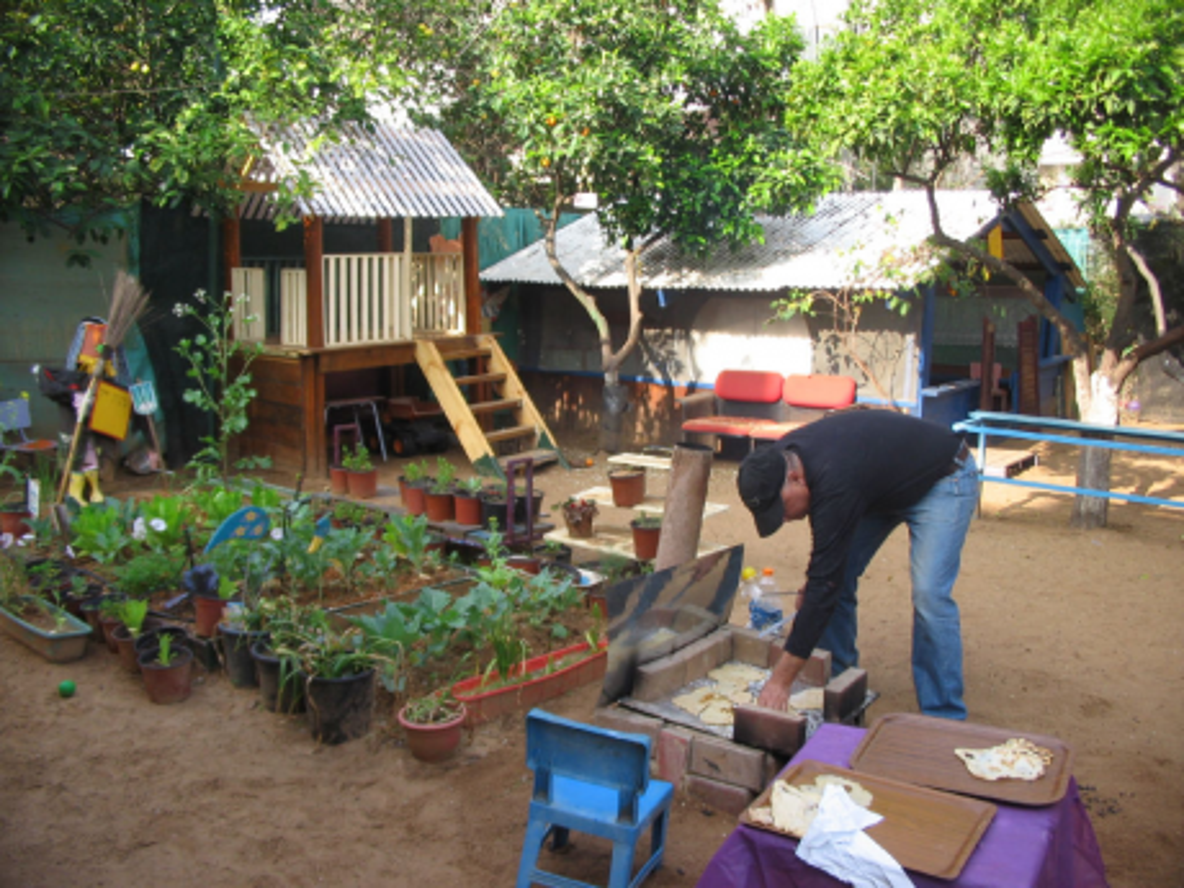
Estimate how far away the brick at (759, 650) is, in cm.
489.1
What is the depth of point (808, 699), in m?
4.434
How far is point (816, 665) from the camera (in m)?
4.496
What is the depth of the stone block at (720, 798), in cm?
402.0
